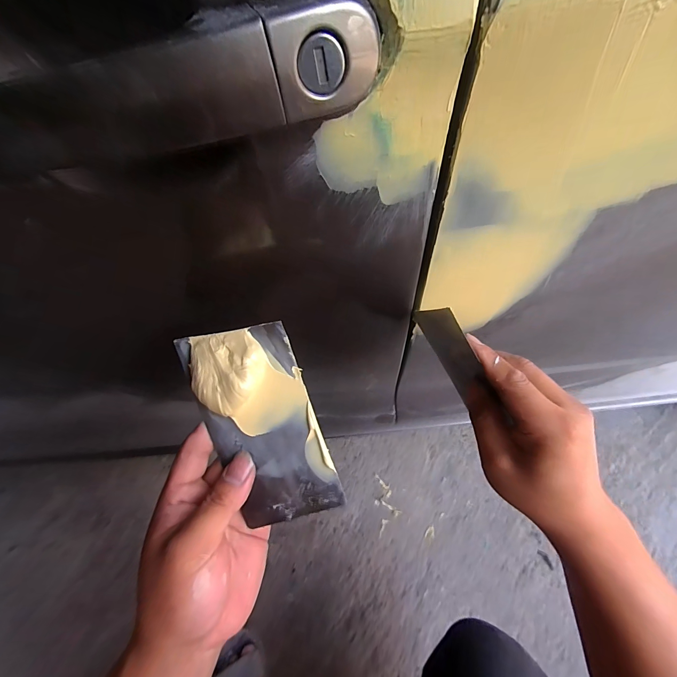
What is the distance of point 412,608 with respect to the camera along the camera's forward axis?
2.119 ft

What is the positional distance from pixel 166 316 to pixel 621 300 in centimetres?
61.4

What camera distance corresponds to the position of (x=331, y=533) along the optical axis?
29.03 inches

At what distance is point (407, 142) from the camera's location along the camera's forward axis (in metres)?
0.164

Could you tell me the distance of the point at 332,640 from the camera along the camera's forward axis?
2.076 feet

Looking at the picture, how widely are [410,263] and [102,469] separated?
96.0cm

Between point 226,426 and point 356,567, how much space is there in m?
0.656

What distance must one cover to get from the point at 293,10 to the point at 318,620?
0.866 metres

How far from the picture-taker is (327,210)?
0.631 ft

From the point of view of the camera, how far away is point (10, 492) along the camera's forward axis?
0.858 metres

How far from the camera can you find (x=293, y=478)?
217 mm

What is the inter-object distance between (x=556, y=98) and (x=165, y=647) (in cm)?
33.9

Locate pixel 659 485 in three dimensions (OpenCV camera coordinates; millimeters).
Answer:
(745, 340, 757)

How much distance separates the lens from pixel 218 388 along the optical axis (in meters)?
0.197

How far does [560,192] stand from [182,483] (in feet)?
0.959

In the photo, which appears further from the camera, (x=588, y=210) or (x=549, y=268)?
(x=549, y=268)

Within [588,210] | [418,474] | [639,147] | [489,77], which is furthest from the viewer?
[418,474]

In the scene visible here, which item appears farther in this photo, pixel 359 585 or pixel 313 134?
pixel 359 585

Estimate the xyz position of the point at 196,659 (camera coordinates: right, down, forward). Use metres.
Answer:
(-0.082, 0.186, 0.189)

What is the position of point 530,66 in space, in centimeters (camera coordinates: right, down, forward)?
(8.3, -11.7, 14.0)

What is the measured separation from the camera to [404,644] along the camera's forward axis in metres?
0.617

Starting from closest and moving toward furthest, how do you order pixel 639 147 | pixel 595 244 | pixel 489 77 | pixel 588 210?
pixel 489 77
pixel 639 147
pixel 588 210
pixel 595 244

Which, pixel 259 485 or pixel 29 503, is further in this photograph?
pixel 29 503
